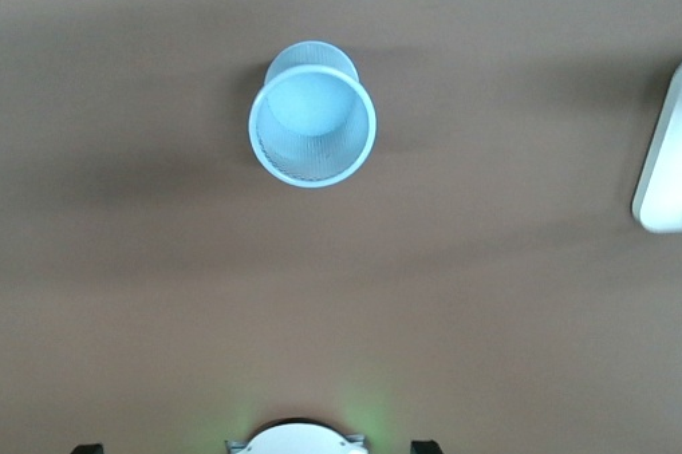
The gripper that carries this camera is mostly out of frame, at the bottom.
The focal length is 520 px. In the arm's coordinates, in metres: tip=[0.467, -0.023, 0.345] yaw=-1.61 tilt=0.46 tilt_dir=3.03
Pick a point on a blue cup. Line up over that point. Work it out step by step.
Blue cup: pixel (314, 117)
Spot straight below the gripper: (288, 117)
Error right in the picture ~ 0.022 m
Error up in the picture ~ 0.000 m
Picture right, in the arm's axes = (cos(yaw), sin(yaw)) = (cos(-1.61), sin(-1.61)) = (-0.039, -0.999)
Picture up, in the arm's axes = (-sin(yaw), cos(yaw)) = (0.999, -0.039)
Move = error right * picture right + error up * picture up = 0.022 * (-0.039, -0.999) + 0.000 * (0.999, -0.039) = (-0.001, -0.022) m
Goal = tip + move = (0.467, -0.023) + (-0.001, -0.022) = (0.466, -0.045) m
Length of the move = sqrt((-0.001)**2 + (-0.022)**2) = 0.022 m
Lined up already (within 0.02 m)? 0.022 >= 0.02, so no
